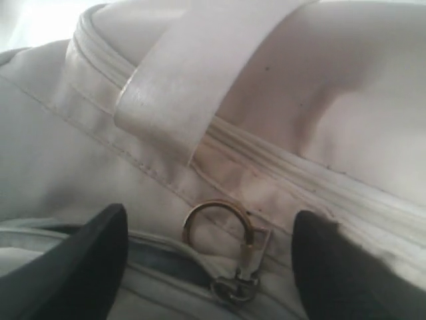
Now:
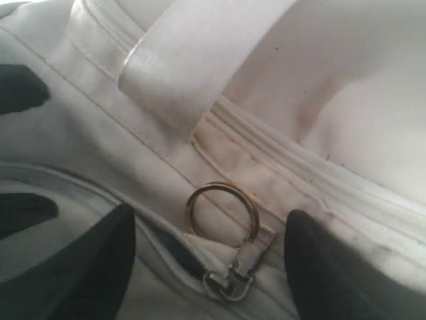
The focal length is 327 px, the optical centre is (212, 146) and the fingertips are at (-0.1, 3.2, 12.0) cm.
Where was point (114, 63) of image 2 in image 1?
[110, 100]
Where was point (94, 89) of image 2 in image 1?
[94, 127]
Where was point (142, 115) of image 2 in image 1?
[142, 146]
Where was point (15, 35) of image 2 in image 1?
[14, 82]
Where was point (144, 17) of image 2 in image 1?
[134, 52]
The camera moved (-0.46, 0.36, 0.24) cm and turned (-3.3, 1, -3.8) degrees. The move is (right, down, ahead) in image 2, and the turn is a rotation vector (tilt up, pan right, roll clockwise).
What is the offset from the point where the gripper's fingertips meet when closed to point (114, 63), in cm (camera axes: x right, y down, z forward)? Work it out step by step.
Match in image 1: (110, 100)
Lens distortion: small
With the camera's turn undone = (110, 100) rotated by (3.3, -1, 3.8) degrees = (107, 73)
Shift in y = 73 - 63 = 10 px
Pixels from centre = 73 - 146 = -73 px
Depth = (focal length × move down - pixels from centre × move ahead) / shift = (327 × 0.36 - (-73) × 0.24) / 10 = (117.72 - (-17.52)) / 10 = 135.24 / 10 = 13.5 cm
Right of the camera = (x - centre x) × depth / focal length = (114 - 212) × 13.5 / 327 = -4.0 cm
Down from the camera = (y - centre y) × depth / focal length = (63 - 146) × 13.5 / 327 = -3.4 cm
From the fingertips = (right, down, depth) - fingertips = (-4.0, -3.4, 13.5) - (-0.1, 3.2, 12.0) = (-3.9, -6.6, 1.5) cm
Between the fingers? no
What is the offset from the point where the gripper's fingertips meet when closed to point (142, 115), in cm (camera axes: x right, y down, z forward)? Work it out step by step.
Match in image 1: (142, 146)
Lens distortion: small
With the camera's turn undone = (142, 146) rotated by (3.3, -1, 3.8) degrees = (137, 122)
Shift in y = 122 - 115 = 7 px, too small to triangulate
Estimated depth ≈ 12.9 cm
Right of the camera = (x - centre x) × depth / focal length = (142 - 212) × 12.9 / 327 = -2.8 cm
Down from the camera = (y - centre y) × depth / focal length = (115 - 146) × 12.9 / 327 = -1.2 cm
From the fingertips = (right, down, depth) - fingertips = (-2.8, -1.2, 12.9) - (-0.1, 3.2, 12.0) = (-2.7, -4.4, 0.9) cm
Between the fingers? no
